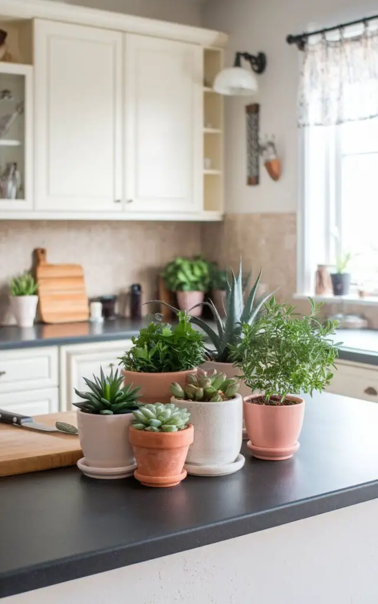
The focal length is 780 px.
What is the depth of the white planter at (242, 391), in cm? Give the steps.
Opposite edges: (202, 364), (246, 439)
Physical size: about 20.1 cm
Size in the image = sqrt((246 - 202)^2 + (439 - 364)^2) = 87 px
Distance = focal length * physical size / size in the image = 780 * 20.1 / 87 = 180.2 cm
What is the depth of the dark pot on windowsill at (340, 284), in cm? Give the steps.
Opposite edges: (340, 272), (340, 296)
Physical size: about 12.4 cm
Size in the image = 296 - 272 = 24 px
Distance = focal length * physical size / size in the image = 780 * 12.4 / 24 = 403.0 cm
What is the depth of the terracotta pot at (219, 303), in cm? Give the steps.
Opposite edges: (223, 290), (222, 317)
Physical size: about 16.8 cm
Size in the image = sqrt((223 - 222)^2 + (317 - 290)^2) = 27 px
Distance = focal length * physical size / size in the image = 780 * 16.8 / 27 = 485.3 cm
